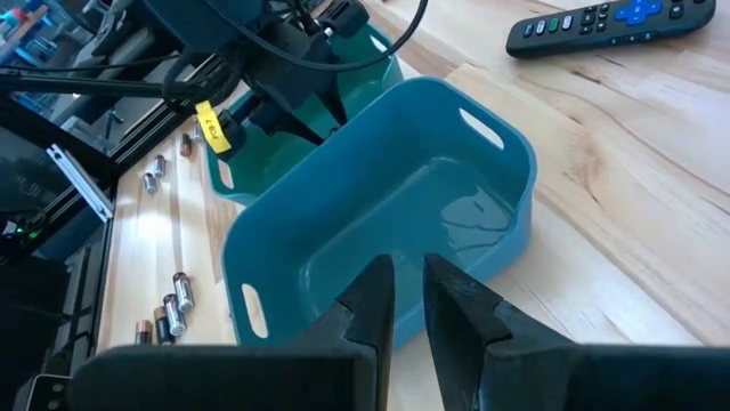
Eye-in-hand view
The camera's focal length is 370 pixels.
Measured at the fingertips, my distance to the battery seen at (x=184, y=290) is 36.3 cm.
Along the gripper's pointing direction, the remote seen at (x=624, y=22) lies ahead of the fingertips by 21.7 cm.
The off-center distance of the remote seen at (x=624, y=22) from the gripper centerline is 18.2 cm right.
